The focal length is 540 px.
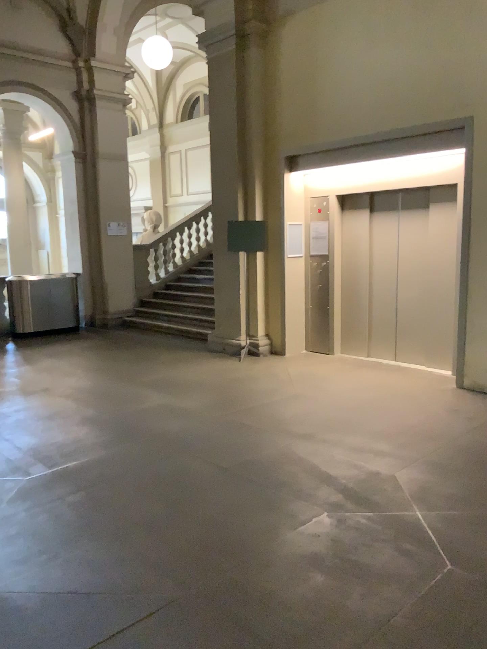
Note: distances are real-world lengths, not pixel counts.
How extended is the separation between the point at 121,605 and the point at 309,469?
5.42 feet

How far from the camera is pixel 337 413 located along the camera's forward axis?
15.5ft

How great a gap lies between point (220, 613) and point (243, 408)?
2730mm

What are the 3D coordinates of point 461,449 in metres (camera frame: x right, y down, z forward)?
(1.57, 0.94, 3.88)

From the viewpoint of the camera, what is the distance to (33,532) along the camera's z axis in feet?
9.43

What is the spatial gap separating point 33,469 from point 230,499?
1.43 m

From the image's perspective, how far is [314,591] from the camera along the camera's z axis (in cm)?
238

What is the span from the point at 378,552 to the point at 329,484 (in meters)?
0.76

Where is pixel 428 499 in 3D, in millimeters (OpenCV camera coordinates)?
(1091, 1068, 3168)

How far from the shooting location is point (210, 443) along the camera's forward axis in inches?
162

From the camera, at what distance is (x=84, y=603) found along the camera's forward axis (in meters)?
2.32

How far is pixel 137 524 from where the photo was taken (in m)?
2.94

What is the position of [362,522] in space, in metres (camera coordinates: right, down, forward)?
(0.65, 1.11, 2.94)

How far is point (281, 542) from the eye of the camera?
2754mm

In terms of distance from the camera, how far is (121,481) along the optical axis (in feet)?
11.4

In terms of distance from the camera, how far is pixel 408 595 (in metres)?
2.33
